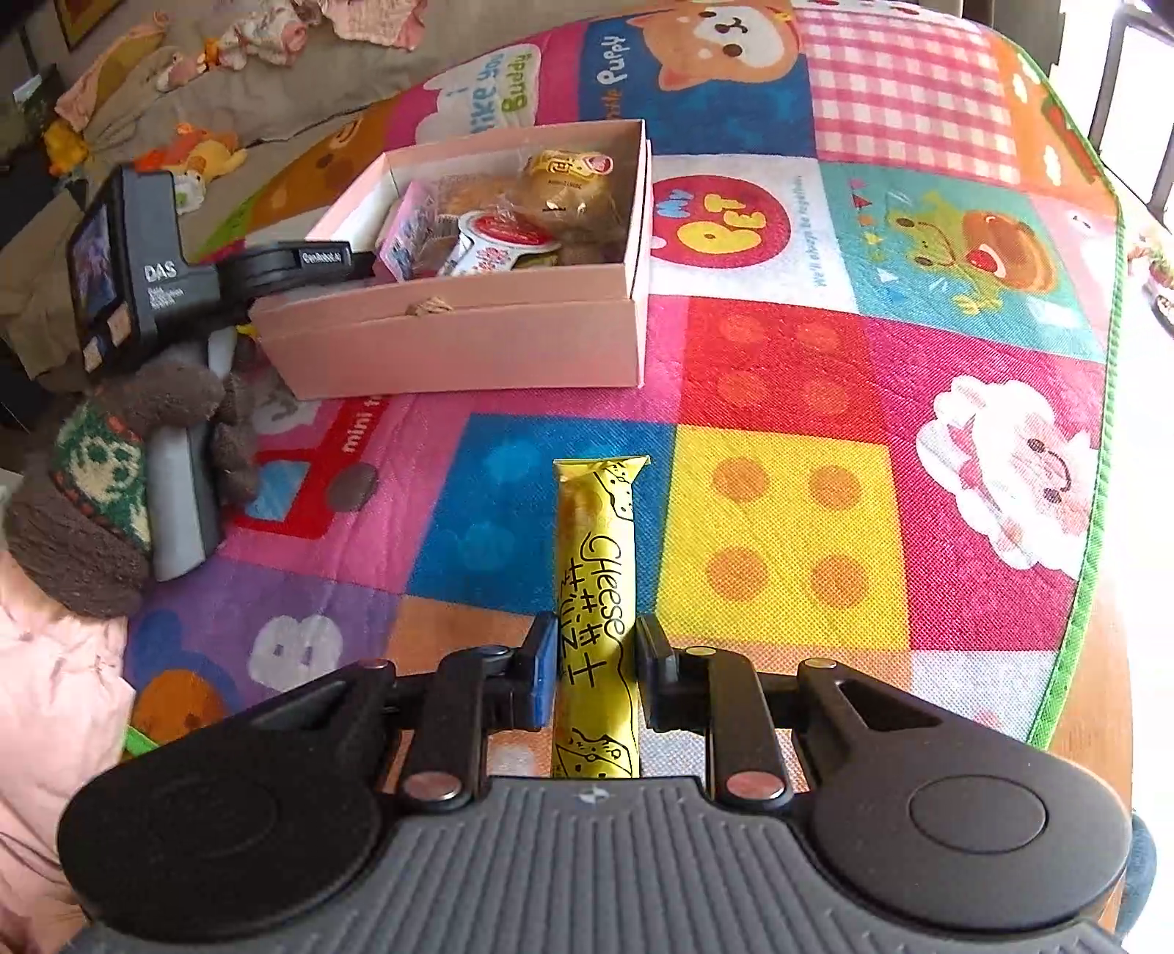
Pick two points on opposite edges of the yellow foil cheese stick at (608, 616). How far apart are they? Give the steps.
Actual size: about 1.8 cm
Endpoints: (559, 616), (635, 617)
Size in the image = sqrt((635 - 559)^2 + (617 - 616)^2) = 76 px
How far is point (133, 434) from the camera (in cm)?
17.7
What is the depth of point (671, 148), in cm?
38.3
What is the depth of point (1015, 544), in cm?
19.0
